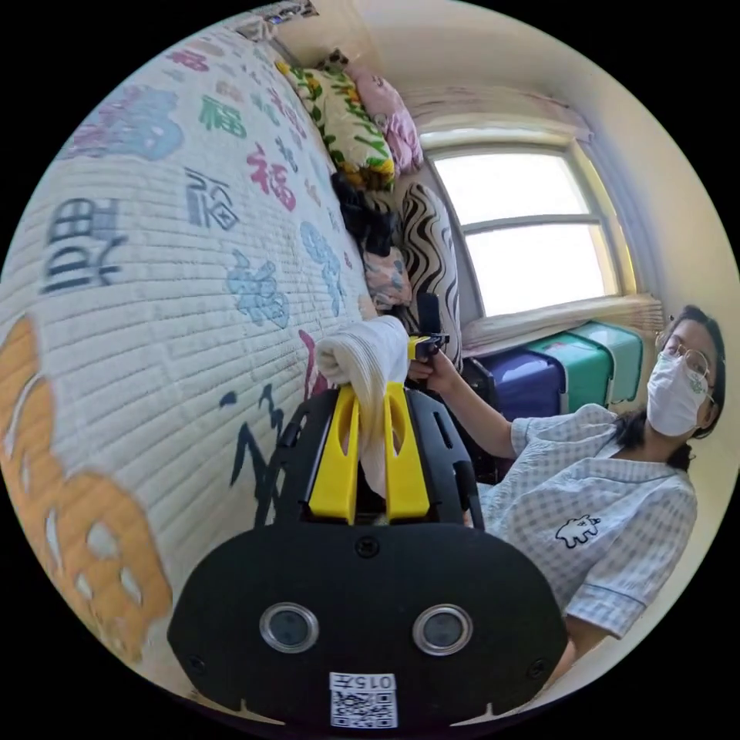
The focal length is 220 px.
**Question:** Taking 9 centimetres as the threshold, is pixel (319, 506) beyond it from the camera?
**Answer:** no

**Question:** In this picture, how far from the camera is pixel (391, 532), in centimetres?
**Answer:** 4.9 centimetres

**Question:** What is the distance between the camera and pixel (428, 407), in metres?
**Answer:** 0.101 metres

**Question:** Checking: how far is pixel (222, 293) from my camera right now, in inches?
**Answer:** 6.7 inches

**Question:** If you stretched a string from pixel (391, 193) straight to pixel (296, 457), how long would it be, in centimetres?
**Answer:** 175.9 centimetres

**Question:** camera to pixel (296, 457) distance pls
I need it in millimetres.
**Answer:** 76 millimetres

